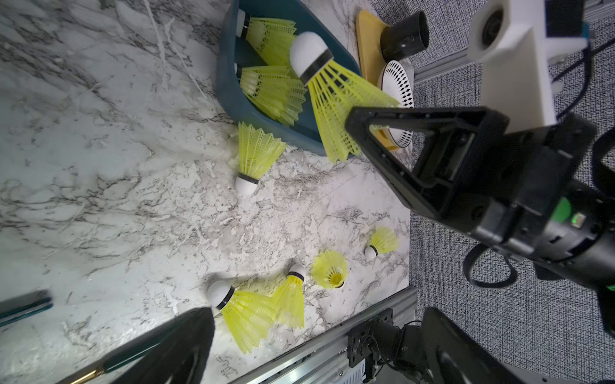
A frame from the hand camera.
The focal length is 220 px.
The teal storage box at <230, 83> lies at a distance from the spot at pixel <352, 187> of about 32 cm.
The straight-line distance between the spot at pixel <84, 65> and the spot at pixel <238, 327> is 27 cm.
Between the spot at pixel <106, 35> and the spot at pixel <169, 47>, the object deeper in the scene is the spot at pixel <169, 47>.
